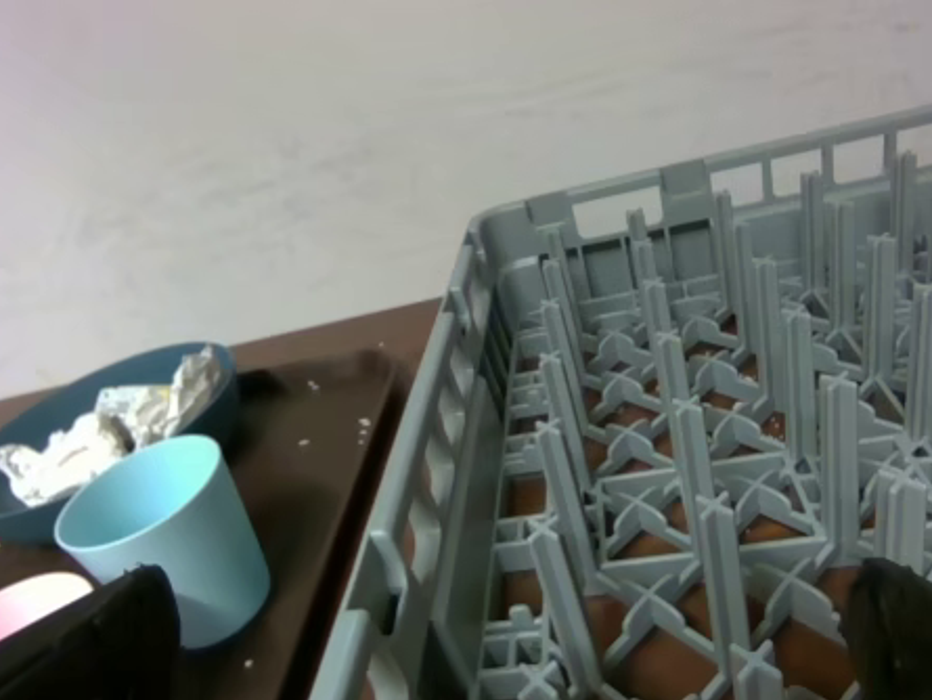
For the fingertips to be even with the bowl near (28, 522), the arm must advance 26.3 cm.
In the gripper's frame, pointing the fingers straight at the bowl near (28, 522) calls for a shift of 28.9 cm left and 18.3 cm down.
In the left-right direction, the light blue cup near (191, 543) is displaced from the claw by 13.7 cm left.
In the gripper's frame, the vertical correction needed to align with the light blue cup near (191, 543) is 12.2 cm down.
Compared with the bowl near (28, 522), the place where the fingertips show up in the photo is lower.
